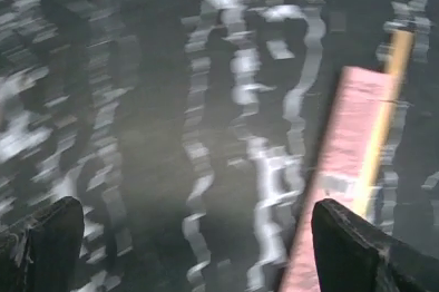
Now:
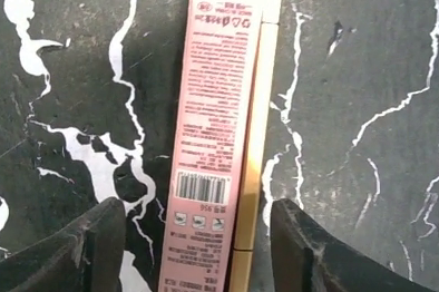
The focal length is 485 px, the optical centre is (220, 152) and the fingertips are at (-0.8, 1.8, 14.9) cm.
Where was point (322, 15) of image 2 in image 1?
[418, 105]
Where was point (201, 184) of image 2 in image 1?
[337, 182]
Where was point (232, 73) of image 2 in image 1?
[364, 120]
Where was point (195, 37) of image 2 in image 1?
[343, 98]
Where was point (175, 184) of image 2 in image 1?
[319, 181]
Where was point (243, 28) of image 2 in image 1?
[373, 97]
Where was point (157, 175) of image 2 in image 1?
[305, 179]
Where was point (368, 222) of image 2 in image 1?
[430, 244]
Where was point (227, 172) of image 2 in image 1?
[356, 177]
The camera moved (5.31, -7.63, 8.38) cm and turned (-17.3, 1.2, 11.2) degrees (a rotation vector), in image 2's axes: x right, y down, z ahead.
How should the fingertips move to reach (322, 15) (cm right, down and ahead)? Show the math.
Same point in image 1: (418, 105)
Lens distortion: small
With the camera's turn undone = (418, 105) rotated by (17.3, -1.2, -11.2) degrees = (395, -92)
Disparity in y = -92 - 15 = -107 px
Pixels from centre = -92 - 152 = -244 px
Depth = (focal length * move down - pixels from centre * move ahead) / disparity = (485 * (-7.63) - (-244) * 8.38) / (-107) = (-3700.55 - (-2044.72)) / (-107) = -1655.83 / (-107) = 15.5 cm
Right of the camera = (x - centre x) * depth / focal length = (322 - 220) * 15.5 / 485 = 3.3 cm
Down from the camera = (y - centre y) * depth / focal length = (15 - 152) * 15.5 / 485 = -4.4 cm
Offset = (right, down, depth) - fingertips = (3.3, -4.4, 15.5) - (-0.8, 1.8, 14.9) = (4.1, -6.2, 0.6) cm
If I closed now, would that point be between the fingertips? no
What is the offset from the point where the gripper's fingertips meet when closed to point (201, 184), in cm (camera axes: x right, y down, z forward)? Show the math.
Same point in image 1: (337, 182)
Lens distortion: small
With the camera's turn undone = (337, 182) rotated by (17.3, -1.2, -11.2) degrees = (319, 11)
Disparity in y = 11 - 184 = -173 px
Pixels from centre = 11 - 152 = -141 px
Depth = (focal length * move down - pixels from centre * move ahead) / disparity = (485 * (-7.63) - (-141) * 8.38) / (-173) = (-3700.55 - (-1181.58)) / (-173) = -2518.97 / (-173) = 14.6 cm
Right of the camera = (x - centre x) * depth / focal length = (201 - 220) * 14.6 / 485 = -0.6 cm
Down from the camera = (y - centre y) * depth / focal length = (184 - 152) * 14.6 / 485 = 1.0 cm
Offset = (right, down, depth) - fingertips = (-0.6, 1.0, 14.6) - (-0.8, 1.8, 14.9) = (0.2, -0.8, -0.3) cm
If I closed now, would that point be between the fingertips? yes
